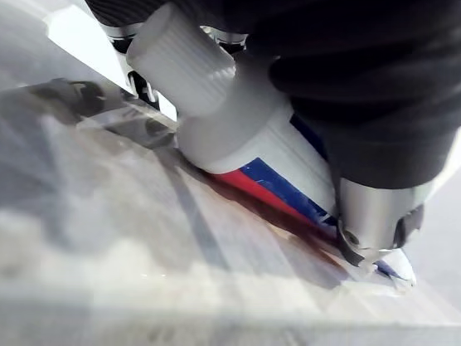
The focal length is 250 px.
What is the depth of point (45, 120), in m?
0.08
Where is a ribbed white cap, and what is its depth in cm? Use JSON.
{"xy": [171, 51], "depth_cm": 7.4}
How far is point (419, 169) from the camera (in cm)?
6.8
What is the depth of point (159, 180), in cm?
8.7
